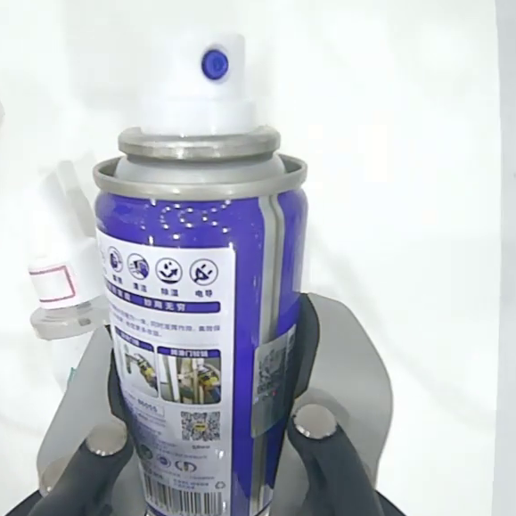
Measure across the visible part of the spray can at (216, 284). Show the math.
Real span ≈ 3.9 cm
Edge pixels: (106, 284), (299, 284)
Span in the image = 299 - 106 = 193 px
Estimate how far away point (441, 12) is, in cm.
12.7
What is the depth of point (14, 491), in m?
0.25
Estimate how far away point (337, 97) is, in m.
0.14
